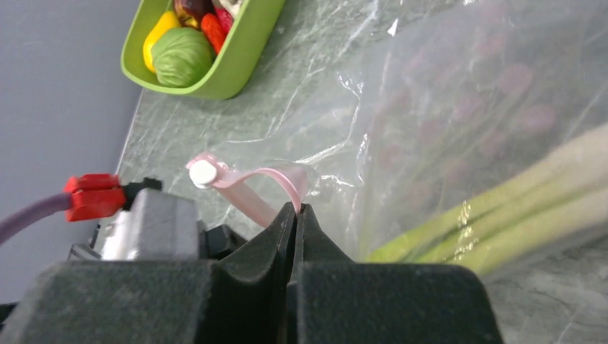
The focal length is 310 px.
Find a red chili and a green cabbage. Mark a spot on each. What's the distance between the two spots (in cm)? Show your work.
Red chili: pixel (211, 29), depth ≈ 49.7 cm
Green cabbage: pixel (182, 51), depth ≈ 45.8 cm
Gap in the image plane ≈ 6.0 cm
Depth gap = 49.7 - 45.8 = 3.9 cm
Straight-line distance = √(gap in the image plane² + depth gap²) = √(6.0² + 3.9²) = 7.2 cm
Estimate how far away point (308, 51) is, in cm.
43.4
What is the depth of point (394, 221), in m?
0.322
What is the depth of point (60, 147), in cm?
58.3
